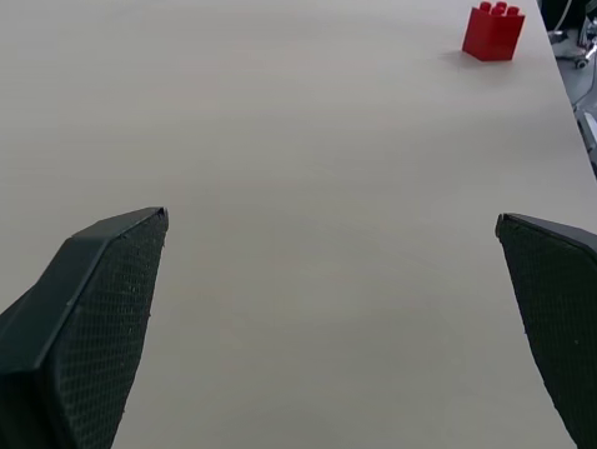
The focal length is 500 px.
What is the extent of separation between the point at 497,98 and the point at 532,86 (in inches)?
1.73

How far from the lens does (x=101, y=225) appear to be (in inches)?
3.35

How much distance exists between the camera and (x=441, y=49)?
17.00 inches

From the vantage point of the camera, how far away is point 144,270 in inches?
3.54

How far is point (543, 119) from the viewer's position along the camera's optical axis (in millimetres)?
330

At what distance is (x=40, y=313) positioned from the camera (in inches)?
2.47

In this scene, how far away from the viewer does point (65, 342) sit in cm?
6.1

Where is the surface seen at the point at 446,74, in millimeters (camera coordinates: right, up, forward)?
(119, 120, 387)

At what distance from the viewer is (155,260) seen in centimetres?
9.7

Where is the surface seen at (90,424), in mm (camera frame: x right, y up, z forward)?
(-28, -27, 68)

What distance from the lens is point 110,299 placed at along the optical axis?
0.073 metres

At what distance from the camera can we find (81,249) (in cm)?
7.4

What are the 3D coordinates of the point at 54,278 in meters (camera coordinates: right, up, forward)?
(-0.034, -0.007, 0.068)

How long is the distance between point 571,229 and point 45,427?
86 millimetres
